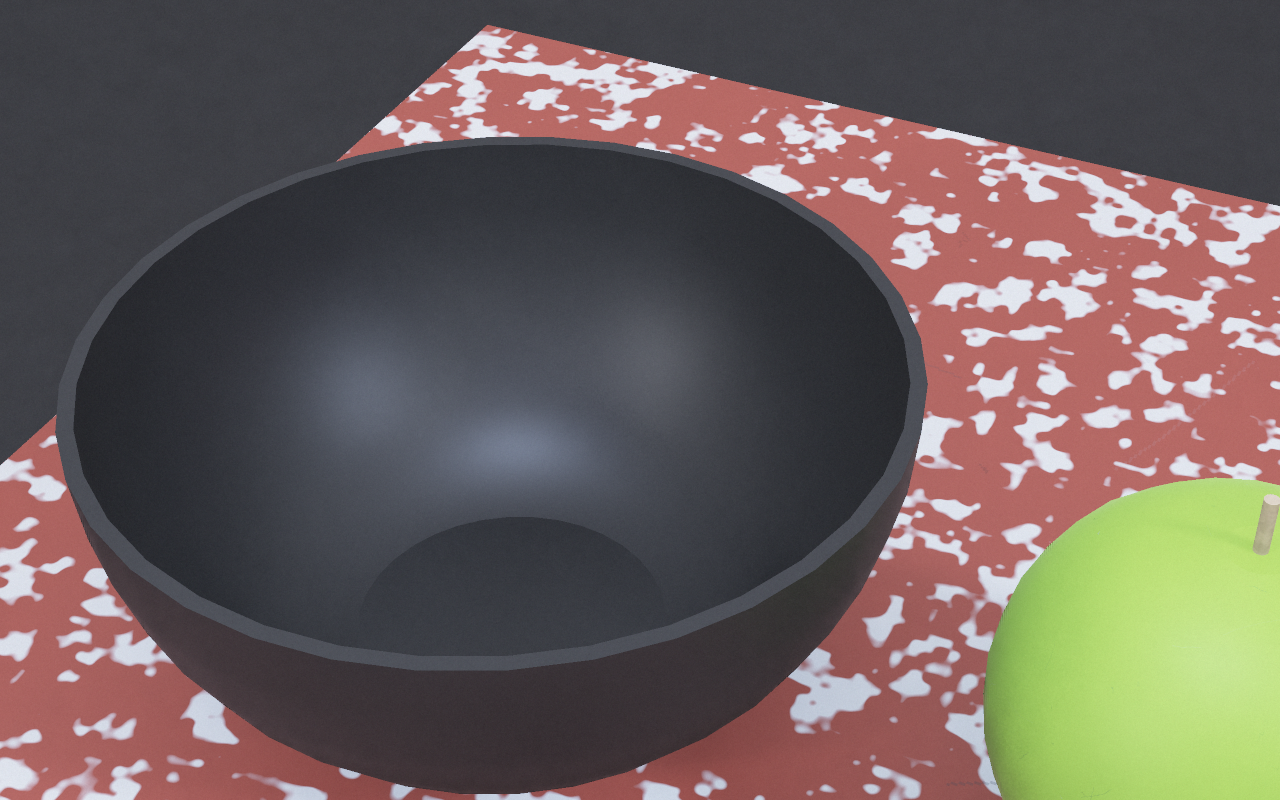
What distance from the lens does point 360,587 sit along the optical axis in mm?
418

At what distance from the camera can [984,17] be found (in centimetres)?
256.0

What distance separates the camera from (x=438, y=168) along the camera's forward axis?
430mm

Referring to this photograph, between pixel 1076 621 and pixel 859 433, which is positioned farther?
pixel 859 433

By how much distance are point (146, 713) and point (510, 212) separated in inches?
4.88

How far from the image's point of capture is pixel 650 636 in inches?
12.54

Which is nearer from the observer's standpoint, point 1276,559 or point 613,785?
point 1276,559

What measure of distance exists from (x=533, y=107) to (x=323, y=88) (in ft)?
6.31

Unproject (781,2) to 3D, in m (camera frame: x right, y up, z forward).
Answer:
(0.173, 0.486, 2.596)

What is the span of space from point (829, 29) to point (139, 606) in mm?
2273

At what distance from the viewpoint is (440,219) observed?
43.6cm

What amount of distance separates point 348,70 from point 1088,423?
2.10 m

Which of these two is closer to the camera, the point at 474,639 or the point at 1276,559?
the point at 1276,559

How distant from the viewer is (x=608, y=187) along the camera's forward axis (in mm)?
431

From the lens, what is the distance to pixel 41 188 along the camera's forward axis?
228.3 cm

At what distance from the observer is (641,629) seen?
40.9 centimetres

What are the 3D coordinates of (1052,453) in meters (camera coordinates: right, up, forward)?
(0.088, -0.011, 0.455)
